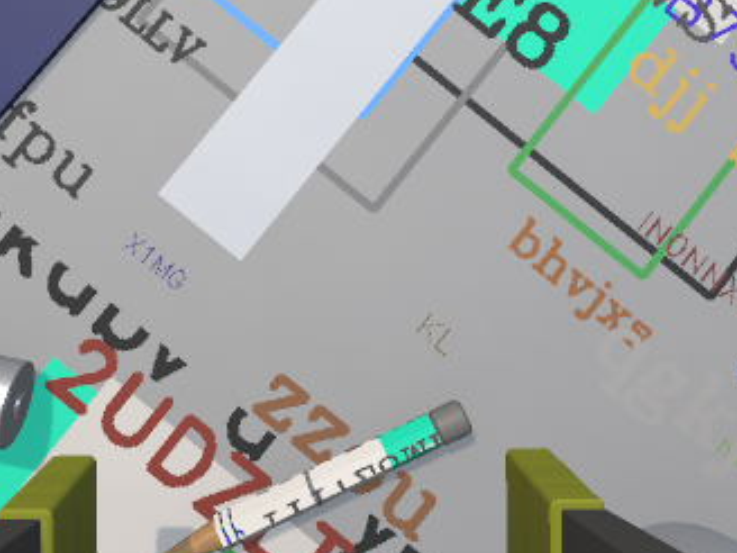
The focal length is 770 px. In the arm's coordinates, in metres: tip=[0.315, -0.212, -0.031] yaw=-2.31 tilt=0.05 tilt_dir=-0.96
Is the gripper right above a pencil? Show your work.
Pencil: at (322, 482)
Spot straight below the gripper: (300, 451)
Gap right in the picture ≈ 0.005 m
Gap up in the picture ≈ -0.004 m
Picture right, in the arm's axes = (cos(yaw), sin(yaw)) = (cos(-2.31), sin(-2.31)) = (-0.674, -0.739)
Picture up, in the arm's axes = (-sin(yaw), cos(yaw)) = (0.739, -0.674)
Move = gap right · picture right + gap up · picture up = 0.005 · (-0.674, -0.739) + (-0.004) · (0.739, -0.674) = (-0.006, -0.001) m
Target = tip + move = (0.315, -0.212) + (-0.006, -0.001) = (0.309, -0.213) m
Length of the move = √((-0.006)² + (-0.001)²) = 0.006 m
Lined up (within 0.02 m)? 0.006 < 0.02, so yes
